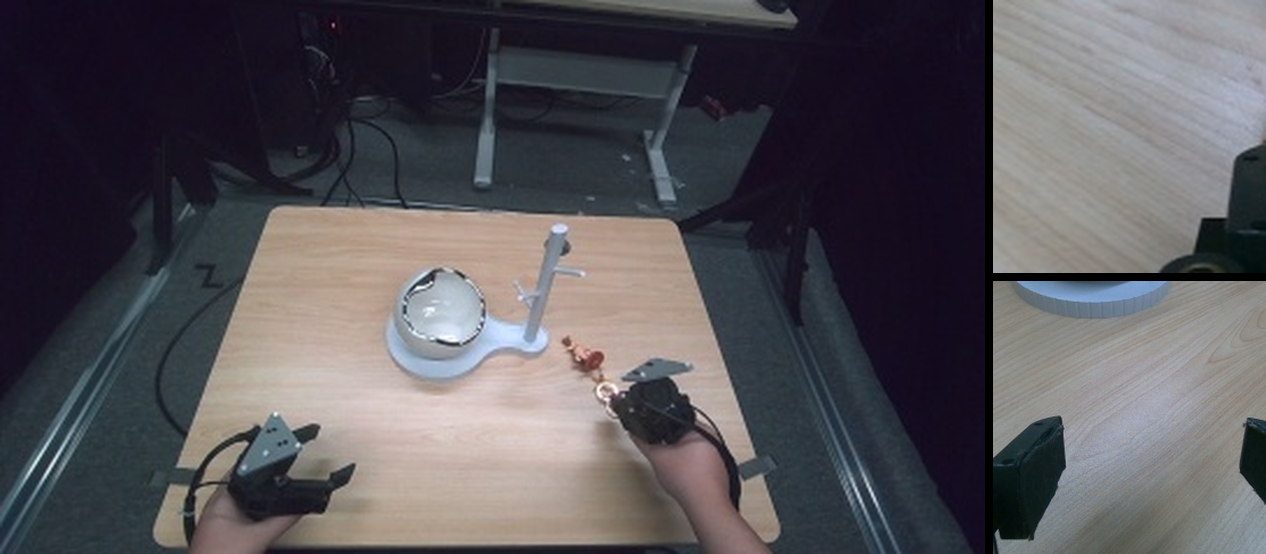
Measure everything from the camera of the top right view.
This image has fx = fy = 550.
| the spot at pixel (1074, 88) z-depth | 6.1 in |
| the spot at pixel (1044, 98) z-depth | 6.1 in |
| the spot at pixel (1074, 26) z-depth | 6.3 in |
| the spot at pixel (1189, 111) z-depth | 5.8 in |
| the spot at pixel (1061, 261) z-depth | 5.4 in |
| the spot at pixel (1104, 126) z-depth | 5.9 in |
